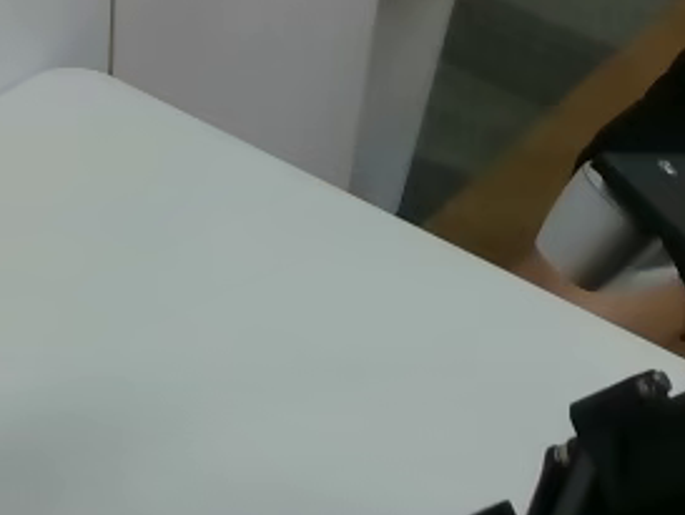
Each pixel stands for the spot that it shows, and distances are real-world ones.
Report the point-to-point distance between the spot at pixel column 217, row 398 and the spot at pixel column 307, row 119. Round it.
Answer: It comes to 49cm.
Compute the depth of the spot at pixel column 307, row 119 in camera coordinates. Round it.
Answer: Its depth is about 106cm.
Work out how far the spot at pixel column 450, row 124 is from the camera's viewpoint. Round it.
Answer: The depth is 198cm.
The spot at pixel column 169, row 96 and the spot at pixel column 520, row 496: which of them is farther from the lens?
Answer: The spot at pixel column 169, row 96 is the more distant one.
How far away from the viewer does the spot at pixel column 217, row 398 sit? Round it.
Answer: Estimated at 60cm.
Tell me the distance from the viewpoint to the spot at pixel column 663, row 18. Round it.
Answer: About 229cm.
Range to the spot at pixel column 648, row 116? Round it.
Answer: Somewhere near 115cm.
